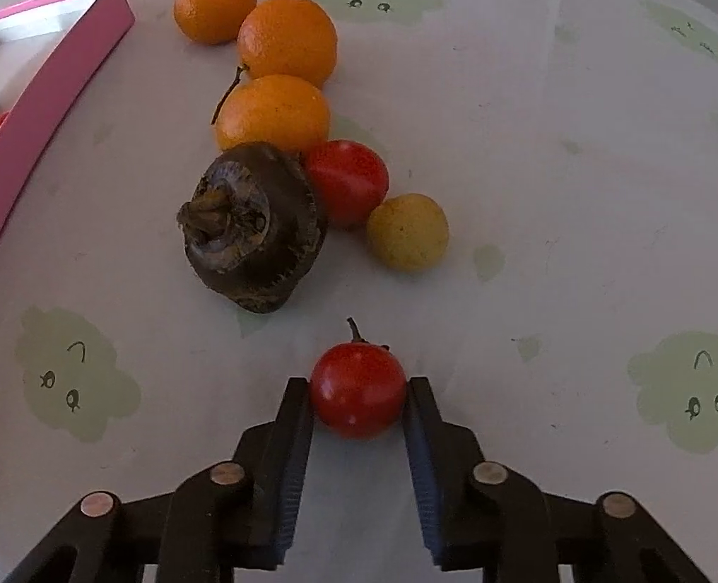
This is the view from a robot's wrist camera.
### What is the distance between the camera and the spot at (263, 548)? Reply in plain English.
About 6.4 centimeters from the camera.

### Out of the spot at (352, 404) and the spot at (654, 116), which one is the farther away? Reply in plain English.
I'd go with the spot at (654, 116).

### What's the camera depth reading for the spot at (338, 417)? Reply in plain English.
The camera is 10.9 centimeters from the spot at (338, 417).

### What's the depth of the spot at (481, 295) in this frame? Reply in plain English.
The camera is 13.6 centimeters from the spot at (481, 295).

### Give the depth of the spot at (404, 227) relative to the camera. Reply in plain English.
It's roughly 12.4 centimeters from the lens.

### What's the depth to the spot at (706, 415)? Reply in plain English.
Roughly 11.6 centimeters.

